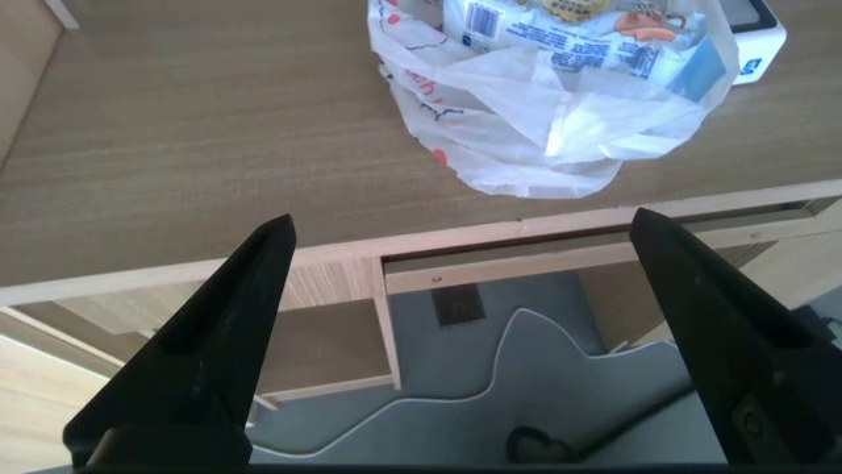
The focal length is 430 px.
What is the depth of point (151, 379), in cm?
7.5
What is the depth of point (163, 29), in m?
0.480
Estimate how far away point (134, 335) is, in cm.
50.4
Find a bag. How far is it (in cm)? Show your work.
Position in the image: (536, 129)
Endpoints: (395, 99), (722, 99)
Apparent size = 722 - 395 = 327 px
True size ≈ 26.5 cm
Distance = focal length · true size / apparent size = 430 · 26.5 / 327 = 34.8 cm
